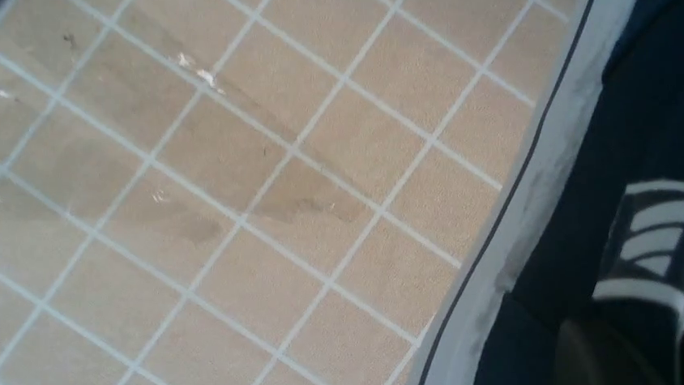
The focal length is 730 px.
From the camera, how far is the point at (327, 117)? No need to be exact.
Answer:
32 cm
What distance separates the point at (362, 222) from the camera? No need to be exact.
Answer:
32 cm
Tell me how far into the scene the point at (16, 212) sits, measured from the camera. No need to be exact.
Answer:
32 cm
